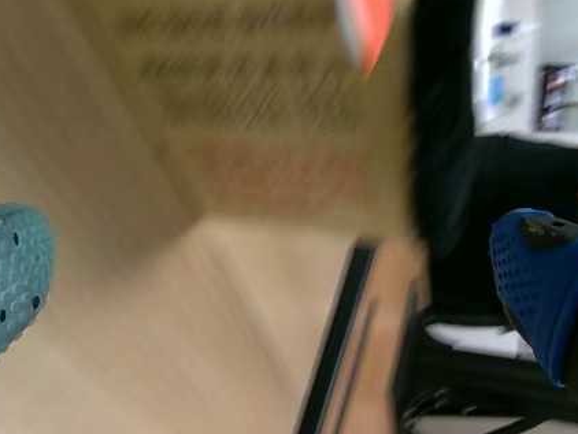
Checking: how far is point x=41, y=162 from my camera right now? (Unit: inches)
about 7in
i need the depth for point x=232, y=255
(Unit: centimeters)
about 28cm
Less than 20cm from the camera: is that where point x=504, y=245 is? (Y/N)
Y
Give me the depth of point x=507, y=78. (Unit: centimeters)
about 234cm
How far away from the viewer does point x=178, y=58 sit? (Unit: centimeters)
about 17cm
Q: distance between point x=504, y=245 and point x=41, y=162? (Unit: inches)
about 5in
